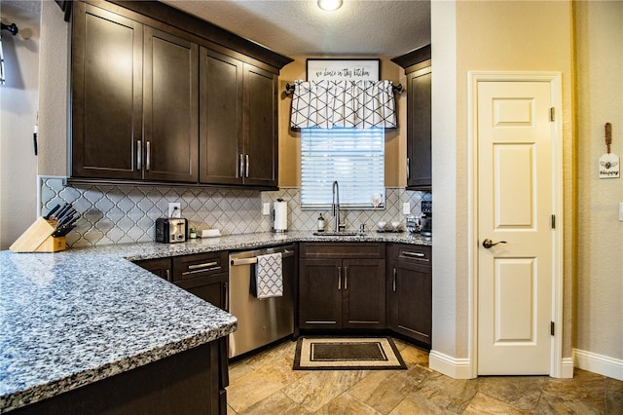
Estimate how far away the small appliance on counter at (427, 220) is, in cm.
288.9
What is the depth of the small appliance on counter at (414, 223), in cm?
316.2
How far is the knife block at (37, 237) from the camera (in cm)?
195.2
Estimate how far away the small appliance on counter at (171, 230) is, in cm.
248.2
